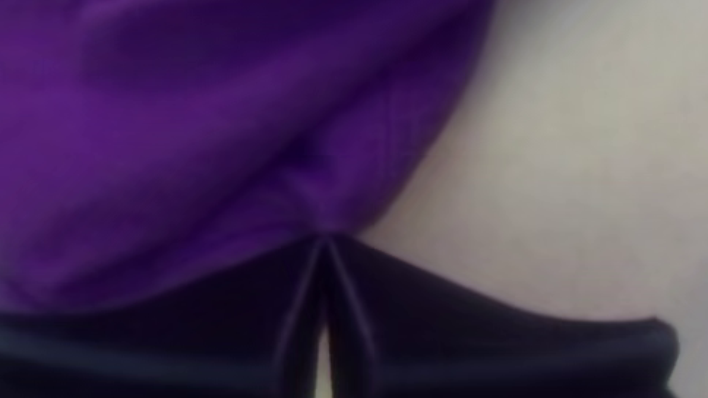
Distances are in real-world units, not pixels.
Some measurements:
- measured distance the point at (502, 117) to the point at (218, 240): 0.08 metres
- the point at (670, 106) depth: 0.11 metres
- the point at (44, 205) depth (from camera): 0.13 metres
- the point at (303, 16) z distance from camera: 0.11 metres
